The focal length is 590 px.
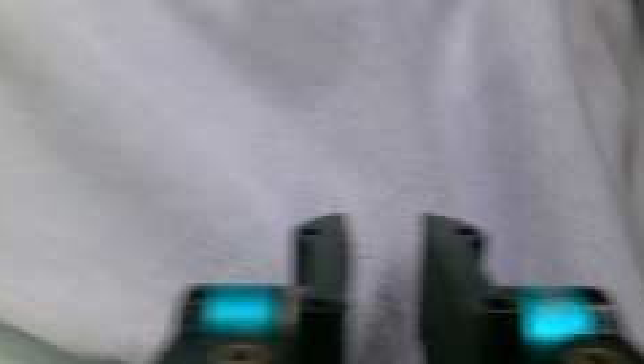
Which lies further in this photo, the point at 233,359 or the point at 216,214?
the point at 216,214

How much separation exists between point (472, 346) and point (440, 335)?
1.6cm

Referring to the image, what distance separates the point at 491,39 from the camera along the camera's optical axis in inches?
6.91

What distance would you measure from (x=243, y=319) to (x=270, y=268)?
49 millimetres

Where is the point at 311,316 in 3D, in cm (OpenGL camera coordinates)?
(-0.2, -1.9, -8.1)

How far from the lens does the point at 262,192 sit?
14.8 cm

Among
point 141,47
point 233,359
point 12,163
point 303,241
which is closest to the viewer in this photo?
point 233,359

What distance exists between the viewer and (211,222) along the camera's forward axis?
0.14 m

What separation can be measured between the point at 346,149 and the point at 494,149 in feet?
0.14

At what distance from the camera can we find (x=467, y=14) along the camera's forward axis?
18.6 cm

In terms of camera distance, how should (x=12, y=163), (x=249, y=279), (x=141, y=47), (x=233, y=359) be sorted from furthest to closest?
(x=141, y=47), (x=12, y=163), (x=249, y=279), (x=233, y=359)

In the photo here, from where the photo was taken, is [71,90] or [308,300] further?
[71,90]

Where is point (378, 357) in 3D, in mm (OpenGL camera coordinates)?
(12, -36, -116)

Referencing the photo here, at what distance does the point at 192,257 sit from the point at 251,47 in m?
0.07

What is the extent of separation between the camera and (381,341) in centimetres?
11.9

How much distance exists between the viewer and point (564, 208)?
0.14m

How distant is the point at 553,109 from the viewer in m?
0.15

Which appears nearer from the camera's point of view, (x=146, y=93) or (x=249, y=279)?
(x=249, y=279)

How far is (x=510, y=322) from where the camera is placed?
0.260 feet

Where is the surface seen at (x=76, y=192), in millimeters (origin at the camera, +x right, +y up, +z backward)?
(-63, -3, -150)

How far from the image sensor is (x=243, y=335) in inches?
2.99

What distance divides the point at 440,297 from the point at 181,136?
9.2 centimetres

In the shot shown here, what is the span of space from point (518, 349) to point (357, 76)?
0.11m
